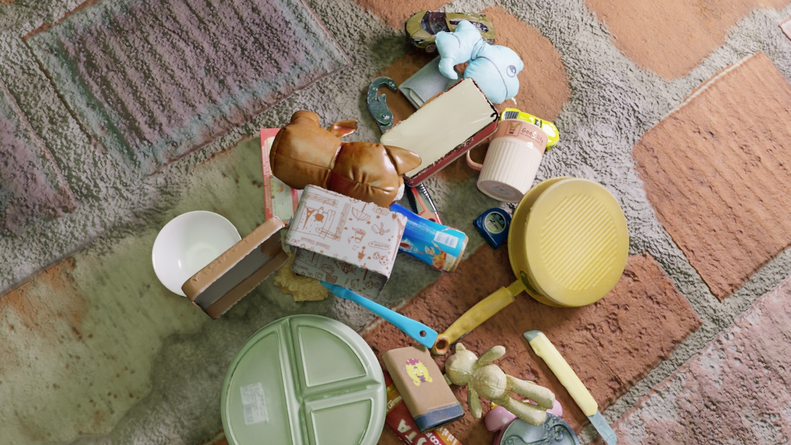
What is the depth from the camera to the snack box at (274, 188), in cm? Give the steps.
Edge pixels: (278, 128), (285, 222)
Physical size parallel to the image plane ≈ 14.2 cm
Size in the image = √((285 − 278)² + (222 − 128)²) = 94 px
Focal length ≈ 570 px
Distance from the camera = focal length × physical size / size in the image = 570 × 14.2 / 94 = 86.1 cm
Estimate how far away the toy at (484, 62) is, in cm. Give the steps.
Edge pixels: (435, 35), (518, 89)
Physical size parallel to the image plane ≈ 15.7 cm
Size in the image = √((518 − 435)² + (89 − 35)²) = 99 px
Distance from the camera = focal length × physical size / size in the image = 570 × 15.7 / 99 = 90.4 cm
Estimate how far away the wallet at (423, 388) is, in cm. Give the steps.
Edge pixels: (402, 347), (443, 424)
Physical size parallel to the image plane ≈ 11.8 cm
Size in the image = √((443 − 402)² + (424 − 347)²) = 87 px
Distance from the camera = focal length × physical size / size in the image = 570 × 11.8 / 87 = 77.3 cm
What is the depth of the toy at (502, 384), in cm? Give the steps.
Edge pixels: (455, 345), (541, 424)
Physical size parallel to the image plane ≈ 16.0 cm
Size in the image = √((541 − 455)² + (424 − 345)²) = 117 px
Distance from the camera = focal length × physical size / size in the image = 570 × 16.0 / 117 = 77.9 cm
